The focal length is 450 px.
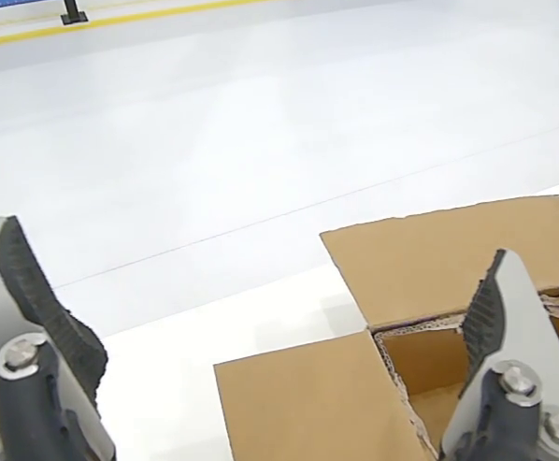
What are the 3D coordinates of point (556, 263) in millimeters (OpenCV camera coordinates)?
(247, 29, 399)

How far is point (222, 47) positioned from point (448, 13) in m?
1.445

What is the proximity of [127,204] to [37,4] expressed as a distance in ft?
5.282

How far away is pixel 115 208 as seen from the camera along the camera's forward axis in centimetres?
149.9

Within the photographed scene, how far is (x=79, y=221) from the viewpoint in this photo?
145.0cm

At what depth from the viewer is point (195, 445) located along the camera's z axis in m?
0.434

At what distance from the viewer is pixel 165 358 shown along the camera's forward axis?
488 mm

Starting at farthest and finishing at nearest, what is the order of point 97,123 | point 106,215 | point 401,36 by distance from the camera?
point 401,36
point 97,123
point 106,215

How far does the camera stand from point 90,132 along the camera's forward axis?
1.761 metres

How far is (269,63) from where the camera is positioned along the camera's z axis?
2195mm

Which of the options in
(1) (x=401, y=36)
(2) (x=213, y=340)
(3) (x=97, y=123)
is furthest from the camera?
(1) (x=401, y=36)

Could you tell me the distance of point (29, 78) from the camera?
6.559ft

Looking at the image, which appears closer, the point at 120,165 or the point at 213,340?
the point at 213,340

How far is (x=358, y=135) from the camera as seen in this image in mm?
1853

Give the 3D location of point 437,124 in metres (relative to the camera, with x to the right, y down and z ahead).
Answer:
(0.684, -0.456, 1.941)

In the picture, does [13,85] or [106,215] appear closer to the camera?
[106,215]

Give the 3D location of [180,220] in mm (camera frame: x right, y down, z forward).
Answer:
(-327, -34, 1477)

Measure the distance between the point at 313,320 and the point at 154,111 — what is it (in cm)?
157.5

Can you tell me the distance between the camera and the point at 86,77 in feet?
6.646

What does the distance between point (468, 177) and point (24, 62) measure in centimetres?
209.1

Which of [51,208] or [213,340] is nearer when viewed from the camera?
[213,340]

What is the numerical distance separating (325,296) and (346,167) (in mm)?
1218

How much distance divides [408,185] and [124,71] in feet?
4.611
